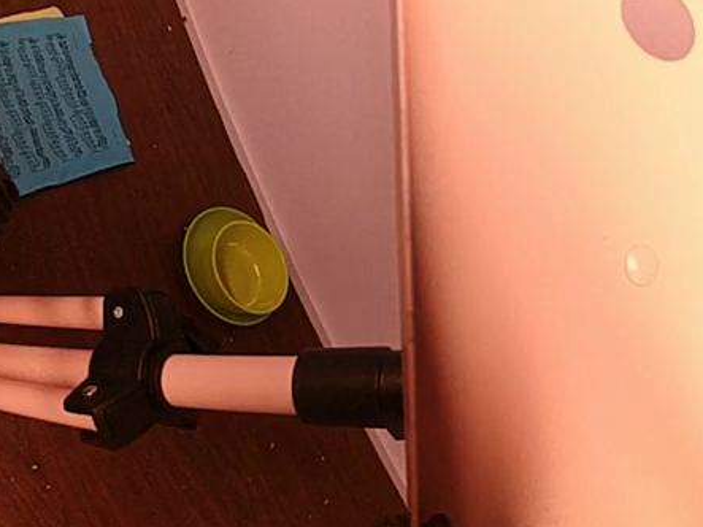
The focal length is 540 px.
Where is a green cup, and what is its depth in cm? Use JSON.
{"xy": [235, 265], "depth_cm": 63.7}
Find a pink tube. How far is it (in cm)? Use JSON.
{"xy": [229, 384], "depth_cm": 15.5}
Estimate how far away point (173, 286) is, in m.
0.573
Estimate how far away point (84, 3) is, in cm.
56.3
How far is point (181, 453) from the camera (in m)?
0.505
